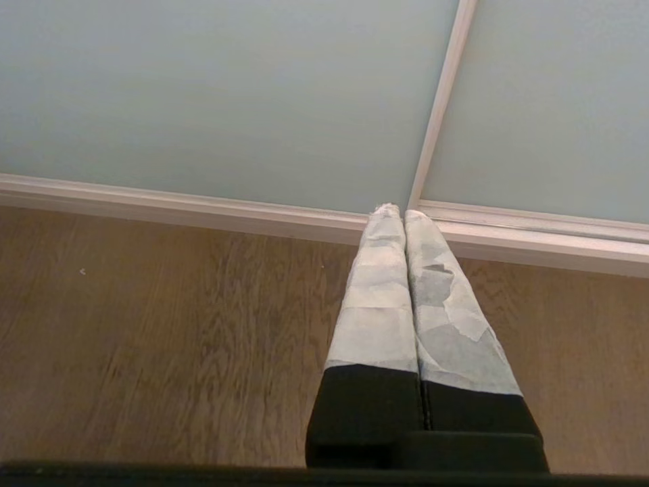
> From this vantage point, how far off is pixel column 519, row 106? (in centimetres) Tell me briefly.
50.0 cm from the camera.
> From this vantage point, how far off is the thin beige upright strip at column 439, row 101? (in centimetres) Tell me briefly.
51.6 cm from the camera.
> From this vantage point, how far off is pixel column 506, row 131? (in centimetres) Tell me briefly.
53.8 cm from the camera.
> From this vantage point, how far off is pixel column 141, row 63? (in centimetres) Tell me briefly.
50.4 cm from the camera.
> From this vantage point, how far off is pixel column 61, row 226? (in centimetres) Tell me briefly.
80.7 cm from the camera.
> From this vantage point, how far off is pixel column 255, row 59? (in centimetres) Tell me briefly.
48.2 cm from the camera.
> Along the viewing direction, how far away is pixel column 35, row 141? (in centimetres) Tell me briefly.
Maybe 66.1 cm.
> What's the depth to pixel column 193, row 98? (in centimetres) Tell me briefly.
54.5 cm, roughly.
